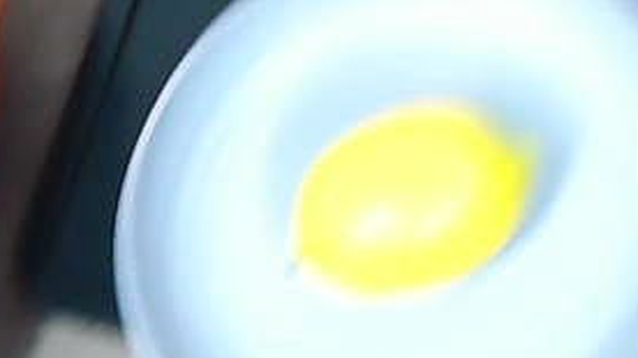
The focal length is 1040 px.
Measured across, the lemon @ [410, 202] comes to 2.7 inches.
